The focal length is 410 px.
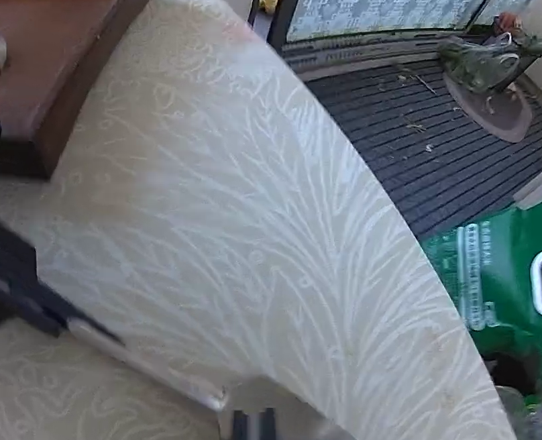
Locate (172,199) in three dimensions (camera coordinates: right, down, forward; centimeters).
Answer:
(-4.3, -1.0, 17.5)

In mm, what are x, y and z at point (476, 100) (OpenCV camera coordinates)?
(749, -476, 1349)

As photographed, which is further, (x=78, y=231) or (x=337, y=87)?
(x=337, y=87)

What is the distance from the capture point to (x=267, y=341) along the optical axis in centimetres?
15.3

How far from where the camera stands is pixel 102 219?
0.535 ft

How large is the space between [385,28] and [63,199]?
1.233m

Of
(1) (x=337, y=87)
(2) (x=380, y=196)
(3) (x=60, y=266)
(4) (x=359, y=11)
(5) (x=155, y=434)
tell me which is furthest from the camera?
(1) (x=337, y=87)

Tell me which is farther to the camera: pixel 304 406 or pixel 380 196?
pixel 380 196

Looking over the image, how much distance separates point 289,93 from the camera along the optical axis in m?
0.228

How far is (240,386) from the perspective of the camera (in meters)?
0.139

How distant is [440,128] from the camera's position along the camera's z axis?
118.8 centimetres

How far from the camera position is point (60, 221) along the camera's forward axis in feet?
0.519

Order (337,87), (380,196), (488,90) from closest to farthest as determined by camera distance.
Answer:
(380,196) < (337,87) < (488,90)

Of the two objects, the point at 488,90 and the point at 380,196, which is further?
the point at 488,90

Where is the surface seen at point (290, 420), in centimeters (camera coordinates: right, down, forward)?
(0.7, 6.9, 13.1)

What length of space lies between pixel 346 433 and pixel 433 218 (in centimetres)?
94.2

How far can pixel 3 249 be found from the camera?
11.4 cm

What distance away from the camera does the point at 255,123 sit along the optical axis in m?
0.210

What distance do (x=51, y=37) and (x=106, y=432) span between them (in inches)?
8.57

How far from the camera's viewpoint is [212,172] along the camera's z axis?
0.615 ft

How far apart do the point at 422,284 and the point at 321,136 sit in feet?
0.301

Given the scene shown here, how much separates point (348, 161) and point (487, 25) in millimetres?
1705

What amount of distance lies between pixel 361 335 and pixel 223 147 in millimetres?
108
